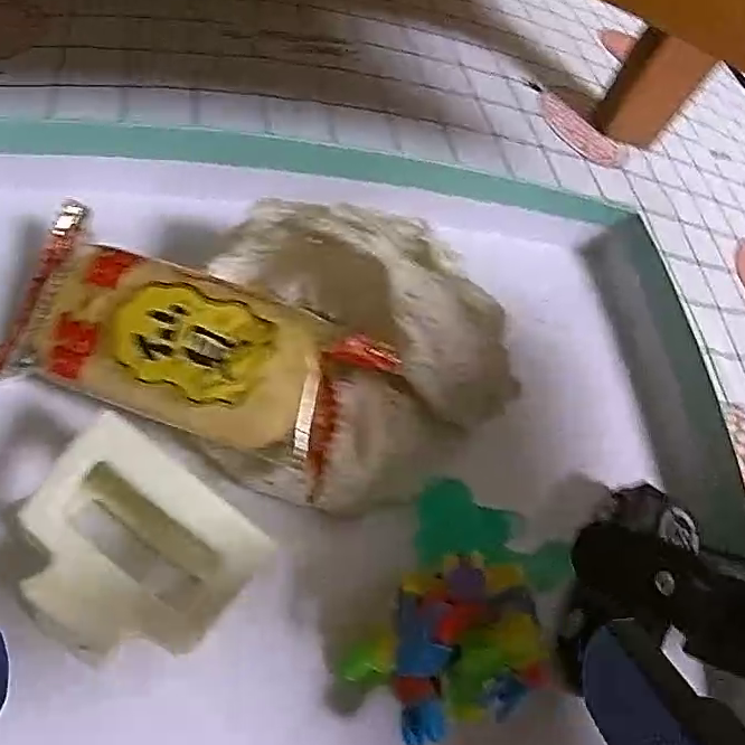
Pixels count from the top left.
Prompt: Mirror this picture across its horizontal midline: is the white clip at (139, 544) now left or right of centre?
Response: left

Prompt: Reading the image from its left edge, does the colourful block toy at (458, 633) come later than the white clip at (139, 544)?
Response: yes

Prompt: Counting the yellow-red snack packet at (184, 354) and the colourful block toy at (458, 633), how many lie further right in the image than the colourful block toy at (458, 633): one or none?
Response: none

Prompt: Which side of the frame, right or left, is free of the yellow-red snack packet at (184, 354)?
Response: right

